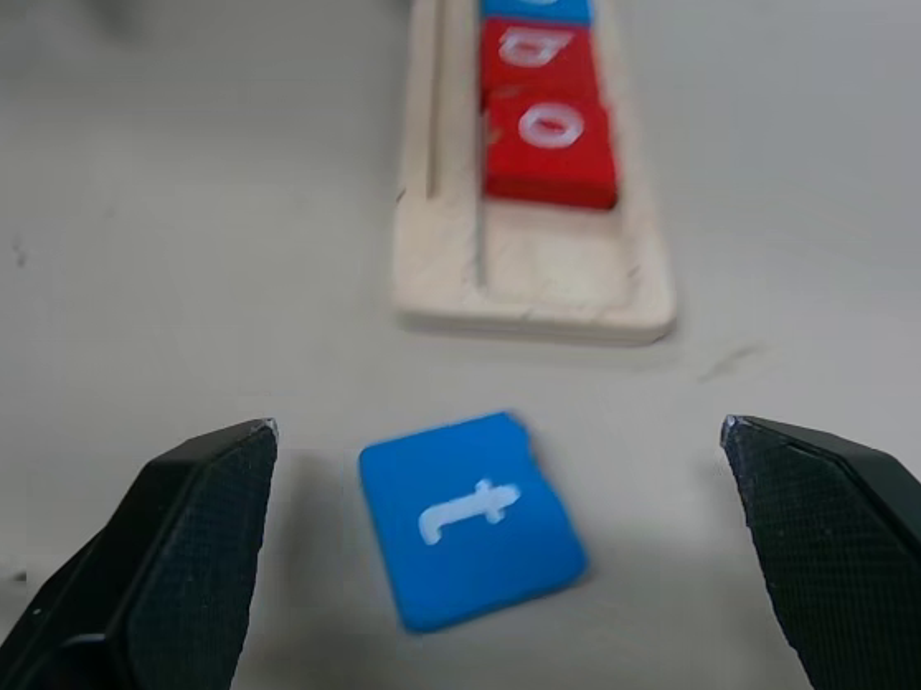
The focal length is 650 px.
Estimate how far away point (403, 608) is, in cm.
9.7
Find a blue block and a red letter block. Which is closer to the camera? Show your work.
Blue block: at (476, 534), depth ≈ 10.2 cm
Red letter block: at (550, 146), depth ≈ 14.9 cm
Comparison: 10.2 < 14.9
Answer: blue block
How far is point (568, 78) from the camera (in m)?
0.163
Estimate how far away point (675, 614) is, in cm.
10.0
